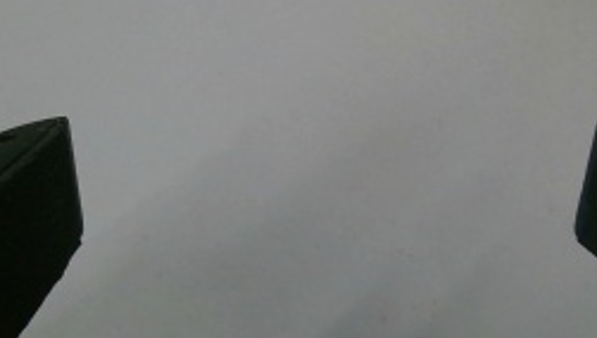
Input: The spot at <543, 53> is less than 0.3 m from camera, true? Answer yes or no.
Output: Yes
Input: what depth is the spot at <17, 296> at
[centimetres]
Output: 7.4 cm
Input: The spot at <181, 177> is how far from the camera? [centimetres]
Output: 18.1 cm
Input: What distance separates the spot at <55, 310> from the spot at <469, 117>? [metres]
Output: 0.151 m
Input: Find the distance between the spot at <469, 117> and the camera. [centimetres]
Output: 18.4 cm
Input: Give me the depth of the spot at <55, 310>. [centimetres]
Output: 16.1 cm
